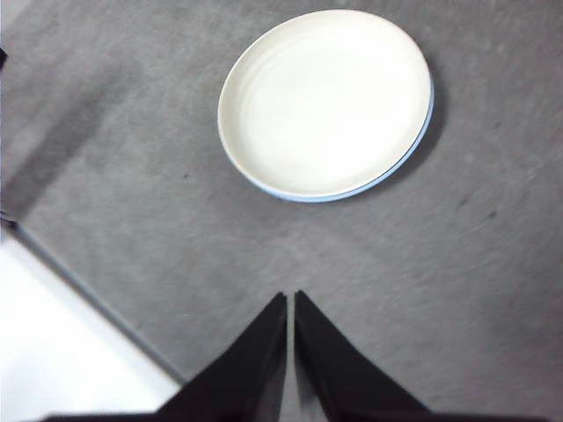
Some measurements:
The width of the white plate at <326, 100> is 20.4 cm.
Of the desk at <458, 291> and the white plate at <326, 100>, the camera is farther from the white plate.
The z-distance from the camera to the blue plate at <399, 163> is 34.1 cm.
